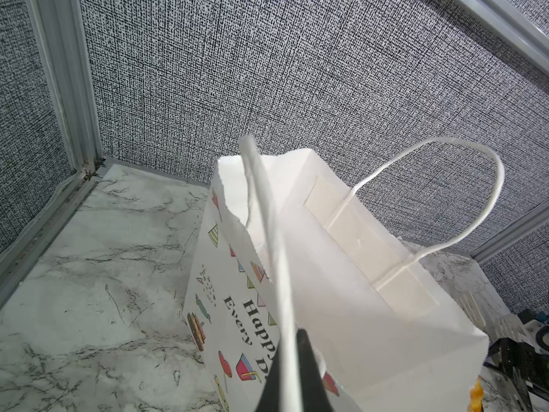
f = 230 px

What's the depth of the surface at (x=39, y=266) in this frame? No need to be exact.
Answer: approx. 325 mm
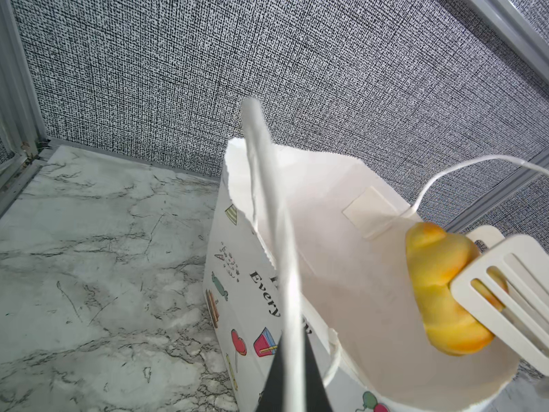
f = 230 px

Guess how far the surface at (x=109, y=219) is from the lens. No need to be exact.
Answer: approx. 371 mm
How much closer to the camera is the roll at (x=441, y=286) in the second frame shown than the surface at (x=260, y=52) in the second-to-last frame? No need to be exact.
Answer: 248 mm
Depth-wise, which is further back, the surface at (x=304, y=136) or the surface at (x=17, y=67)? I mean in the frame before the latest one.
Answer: the surface at (x=304, y=136)
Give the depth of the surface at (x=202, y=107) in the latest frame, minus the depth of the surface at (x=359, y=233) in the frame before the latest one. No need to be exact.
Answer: 227 mm
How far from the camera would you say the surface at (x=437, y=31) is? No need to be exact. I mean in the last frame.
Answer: approx. 394 mm
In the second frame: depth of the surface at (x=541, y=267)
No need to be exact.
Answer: approx. 126 mm
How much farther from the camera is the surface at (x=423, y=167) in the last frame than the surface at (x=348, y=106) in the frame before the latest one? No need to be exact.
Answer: 148 mm
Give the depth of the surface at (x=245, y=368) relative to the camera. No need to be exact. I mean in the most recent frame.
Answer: approx. 227 mm
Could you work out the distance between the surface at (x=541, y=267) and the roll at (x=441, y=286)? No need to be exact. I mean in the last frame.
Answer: approx. 53 mm
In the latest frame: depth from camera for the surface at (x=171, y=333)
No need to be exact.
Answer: approx. 307 mm
